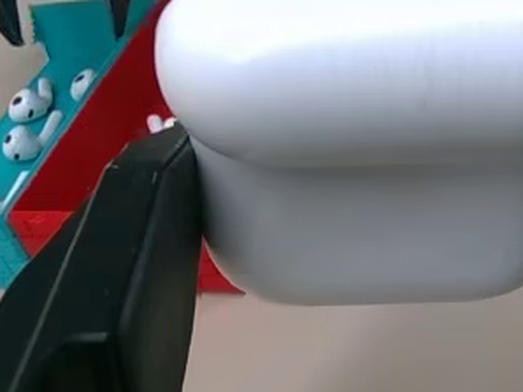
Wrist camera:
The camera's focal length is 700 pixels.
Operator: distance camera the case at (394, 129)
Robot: 7.2 centimetres
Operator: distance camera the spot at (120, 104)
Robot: 27.0 centimetres
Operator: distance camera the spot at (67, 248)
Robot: 7.4 centimetres
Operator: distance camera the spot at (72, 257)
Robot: 7.2 centimetres
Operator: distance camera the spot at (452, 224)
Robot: 8.7 centimetres
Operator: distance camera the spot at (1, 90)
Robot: 34.1 centimetres
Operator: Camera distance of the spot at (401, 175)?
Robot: 8.4 centimetres
